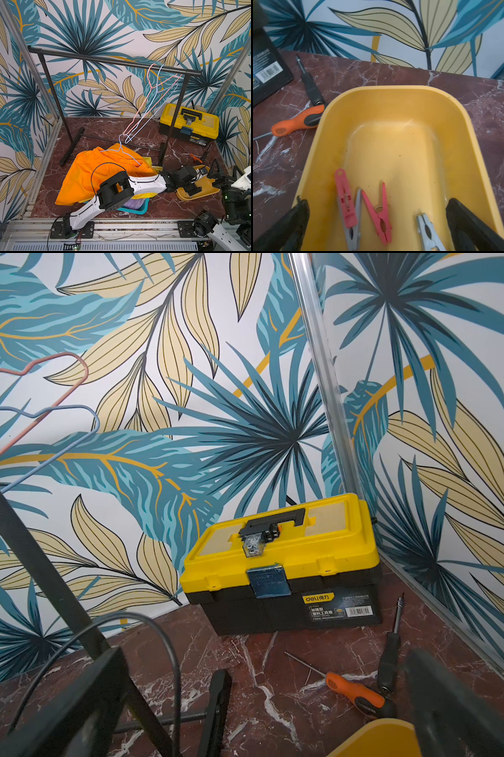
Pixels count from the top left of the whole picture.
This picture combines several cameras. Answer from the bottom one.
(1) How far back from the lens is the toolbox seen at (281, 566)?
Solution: 18.2 inches
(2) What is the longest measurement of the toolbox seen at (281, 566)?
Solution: 13.7 inches
